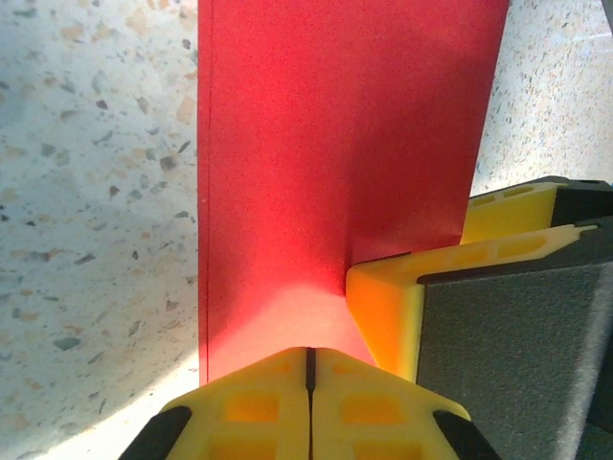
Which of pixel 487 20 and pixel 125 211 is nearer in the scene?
pixel 125 211

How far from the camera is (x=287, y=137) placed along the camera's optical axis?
0.094 metres

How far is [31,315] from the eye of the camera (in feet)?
0.221

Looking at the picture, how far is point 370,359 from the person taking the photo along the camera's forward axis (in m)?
0.142

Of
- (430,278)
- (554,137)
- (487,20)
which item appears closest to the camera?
(430,278)

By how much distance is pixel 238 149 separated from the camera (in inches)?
3.40

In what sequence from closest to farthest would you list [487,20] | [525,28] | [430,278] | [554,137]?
[430,278] → [487,20] → [525,28] → [554,137]

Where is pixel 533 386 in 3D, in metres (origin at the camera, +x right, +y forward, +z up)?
(0.048, 0.078, -0.033)

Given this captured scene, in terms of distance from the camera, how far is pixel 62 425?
7.7 cm

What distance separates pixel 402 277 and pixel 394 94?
0.186ft

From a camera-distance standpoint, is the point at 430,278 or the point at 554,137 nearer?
the point at 430,278

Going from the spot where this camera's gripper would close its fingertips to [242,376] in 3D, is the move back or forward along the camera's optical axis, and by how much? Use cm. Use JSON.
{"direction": "back", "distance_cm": 1.9}

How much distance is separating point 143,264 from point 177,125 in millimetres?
30

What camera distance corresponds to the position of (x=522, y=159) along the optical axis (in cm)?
21.5

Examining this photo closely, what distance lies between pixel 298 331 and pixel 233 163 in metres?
0.058

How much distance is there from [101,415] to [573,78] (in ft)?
0.974

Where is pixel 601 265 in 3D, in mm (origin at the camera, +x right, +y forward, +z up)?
(53, 66, -7)

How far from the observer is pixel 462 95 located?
0.431ft

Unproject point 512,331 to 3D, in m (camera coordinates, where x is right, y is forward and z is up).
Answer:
(0.043, 0.076, -0.021)

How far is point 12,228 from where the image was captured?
2.43 inches

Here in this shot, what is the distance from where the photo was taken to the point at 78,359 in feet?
0.248

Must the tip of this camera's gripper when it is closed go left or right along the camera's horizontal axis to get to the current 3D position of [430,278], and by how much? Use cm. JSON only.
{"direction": "right", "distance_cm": 2.7}

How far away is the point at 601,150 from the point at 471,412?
381mm

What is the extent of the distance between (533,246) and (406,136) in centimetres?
5.5

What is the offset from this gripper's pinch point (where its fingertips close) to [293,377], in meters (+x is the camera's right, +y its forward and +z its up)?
(-0.004, -0.019, 0.005)

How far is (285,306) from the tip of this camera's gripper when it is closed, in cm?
2.3

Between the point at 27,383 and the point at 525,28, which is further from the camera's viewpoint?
the point at 525,28
